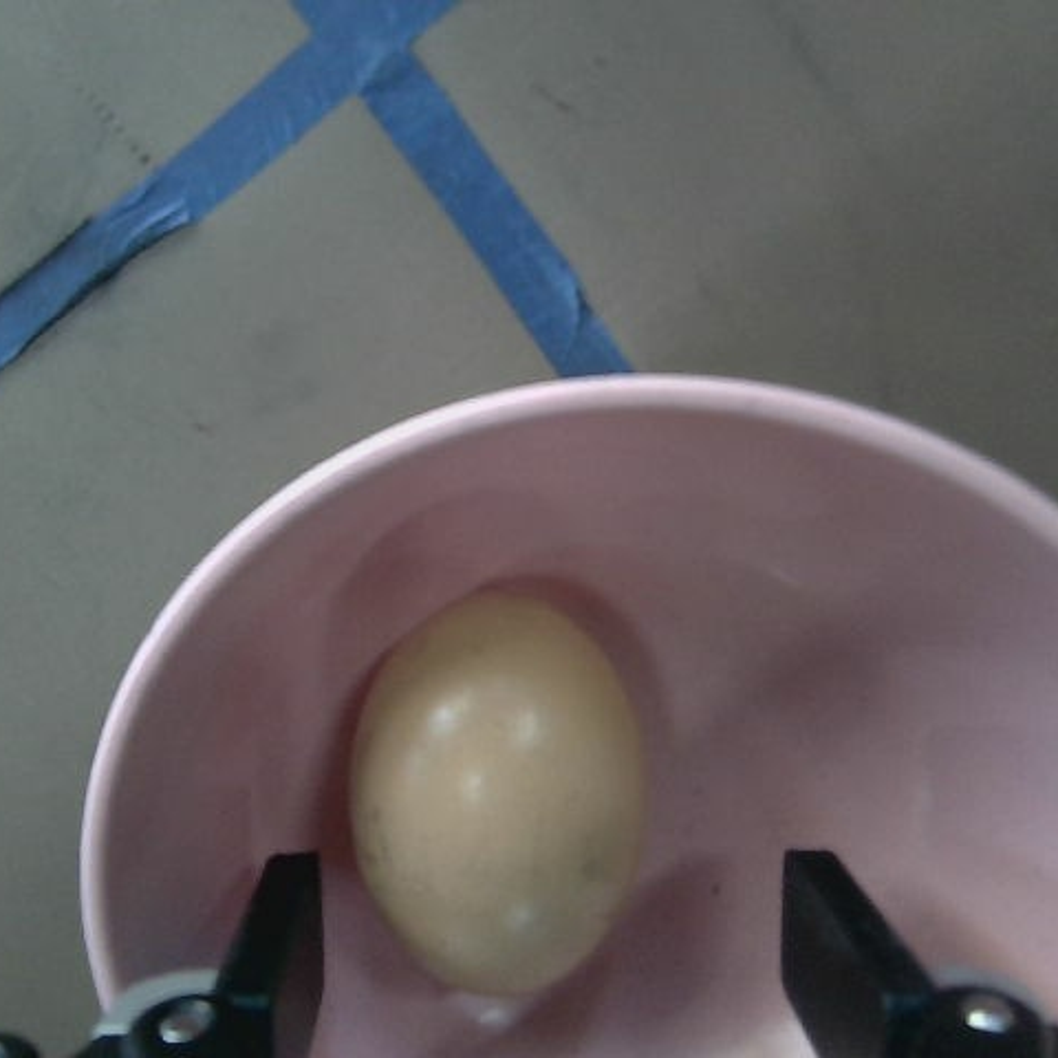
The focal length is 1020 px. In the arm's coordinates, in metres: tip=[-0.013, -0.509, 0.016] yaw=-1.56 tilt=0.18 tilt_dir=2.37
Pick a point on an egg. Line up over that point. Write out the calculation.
Egg: pixel (499, 754)
Spot straight below the gripper: (547, 898)
Offset right in the picture ≈ -0.007 m
Offset up in the picture ≈ 0.031 m
Picture right, in the arm's axes = (cos(yaw), sin(yaw)) = (cos(-1.56), sin(-1.56)) = (0.011, -1.000)
Picture up, in the arm's axes = (-sin(yaw), cos(yaw)) = (1.000, 0.011)
Move = offset right × picture right + offset up × picture up = -0.007 × (0.011, -1.000) + 0.031 × (1.000, 0.011) = (0.031, 0.007) m
Target = tip + move = (-0.013, -0.509) + (0.031, 0.007) = (0.018, -0.502) m
Distance to move = √(0.031² + 0.007²) = 0.032 m
Lined up to begin with (within 0.02 m)? 0.032 ≥ 0.02, so no
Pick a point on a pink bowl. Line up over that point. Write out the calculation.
Pink bowl: pixel (887, 660)
Spot straight below the gripper: (547, 898)
Offset right in the picture ≈ 0.047 m
Offset up in the picture ≈ 0.041 m
Picture right, in the arm's axes = (cos(yaw), sin(yaw)) = (cos(-1.56), sin(-1.56)) = (0.011, -1.000)
Picture up, in the arm's axes = (-sin(yaw), cos(yaw)) = (1.000, 0.011)
Move = offset right × picture right + offset up × picture up = 0.047 × (0.011, -1.000) + 0.041 × (1.000, 0.011) = (0.042, -0.047) m
Target = tip + move = (-0.013, -0.509) + (0.042, -0.047) = (0.029, -0.556) m
Distance to move = √(0.042² + (-0.047)²) = 0.063 m
Lined up to begin with (within 0.02 m)? 0.063 ≥ 0.02, so no
